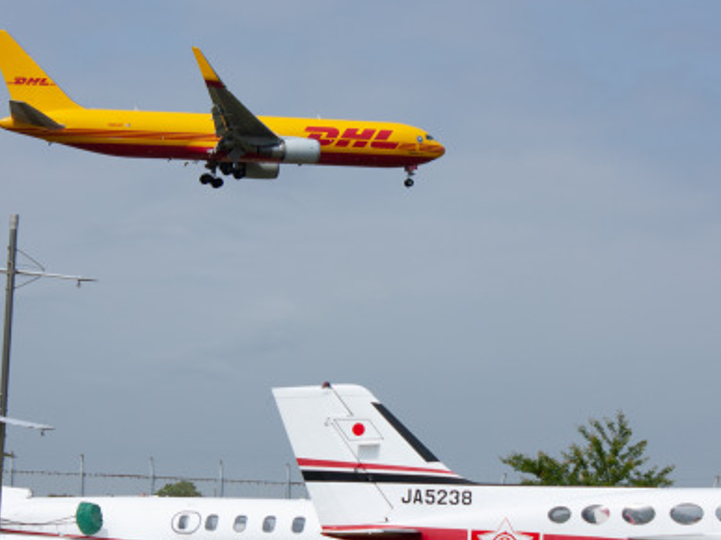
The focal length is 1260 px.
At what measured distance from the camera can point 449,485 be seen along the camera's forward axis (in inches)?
860

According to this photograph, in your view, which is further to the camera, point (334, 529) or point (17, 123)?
point (17, 123)

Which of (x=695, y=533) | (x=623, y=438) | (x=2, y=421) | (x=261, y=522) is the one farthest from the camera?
(x=623, y=438)

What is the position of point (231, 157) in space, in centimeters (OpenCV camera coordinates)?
(-339, -297, 3335)

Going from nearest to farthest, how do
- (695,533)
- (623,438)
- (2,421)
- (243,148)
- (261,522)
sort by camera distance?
(2,421) < (695,533) < (261,522) < (243,148) < (623,438)

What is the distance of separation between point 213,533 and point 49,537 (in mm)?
4055

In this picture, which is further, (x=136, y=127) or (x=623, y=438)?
(x=623, y=438)

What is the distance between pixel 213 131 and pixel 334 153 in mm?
3982

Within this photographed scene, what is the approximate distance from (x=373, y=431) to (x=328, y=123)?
619 inches

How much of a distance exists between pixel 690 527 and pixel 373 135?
1974cm

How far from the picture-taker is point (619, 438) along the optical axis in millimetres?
40644

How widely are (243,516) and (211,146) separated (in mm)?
10646

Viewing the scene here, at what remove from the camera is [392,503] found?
867 inches

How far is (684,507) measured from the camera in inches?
797

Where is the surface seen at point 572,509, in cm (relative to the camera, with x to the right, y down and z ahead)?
(354, 399, 2092)

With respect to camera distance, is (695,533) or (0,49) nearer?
(695,533)

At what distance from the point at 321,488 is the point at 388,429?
161cm

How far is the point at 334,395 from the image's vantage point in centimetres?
2288

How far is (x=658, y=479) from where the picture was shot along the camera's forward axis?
39921mm

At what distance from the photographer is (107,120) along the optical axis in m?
33.2

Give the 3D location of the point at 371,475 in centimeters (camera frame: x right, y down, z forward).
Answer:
(20, 365, 2230)

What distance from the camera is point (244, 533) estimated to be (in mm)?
28093

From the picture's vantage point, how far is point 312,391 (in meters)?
23.0
